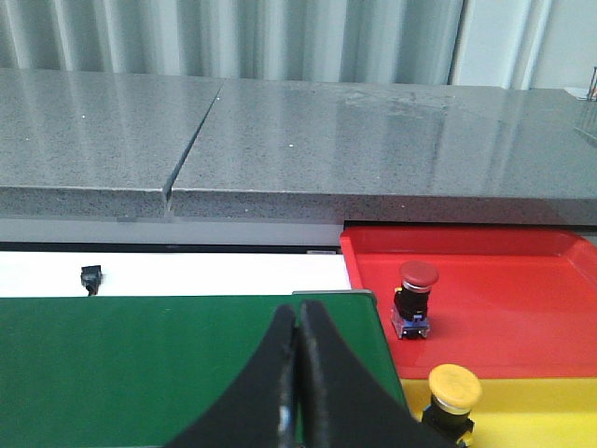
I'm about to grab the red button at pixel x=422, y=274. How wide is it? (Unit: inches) 1.5 in
